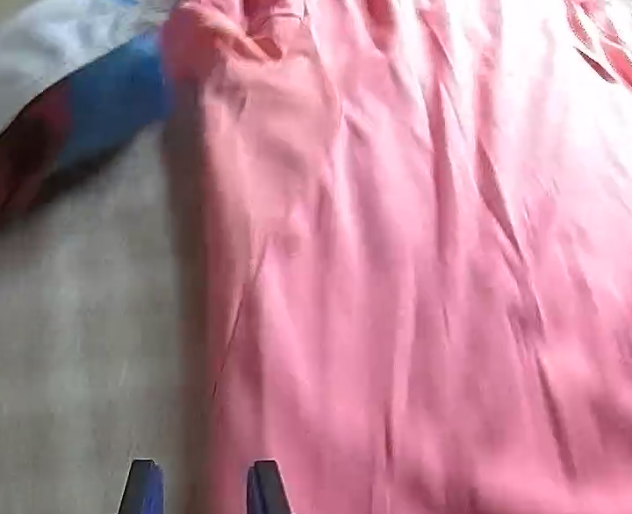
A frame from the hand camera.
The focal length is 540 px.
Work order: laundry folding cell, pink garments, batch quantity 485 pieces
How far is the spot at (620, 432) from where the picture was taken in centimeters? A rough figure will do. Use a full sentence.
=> The depth of the spot at (620, 432) is 20 cm.
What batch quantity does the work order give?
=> 485 pieces
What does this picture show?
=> It shows a gripper's view of creased pink cloth lying on a pale surface, with a blurry blue and dark red item beside it.
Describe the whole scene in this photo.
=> A wrinkled pink piece of fabric, which looks like a garment, is spread over a pale beige surface with a faint check pattern. To its left is a blurry strip of blue and dark red, with something whitish behind it. The dark tips of a gripper poke in at the bottom edge, and bright light washes out the upper right.
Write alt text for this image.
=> Wrinkled pink fabric spread on a beige surface, with two dark gripper tips at the bottom edge.
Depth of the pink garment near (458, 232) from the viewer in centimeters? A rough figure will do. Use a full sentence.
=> The pink garment near (458, 232) appears at a camera distance of 23 cm.
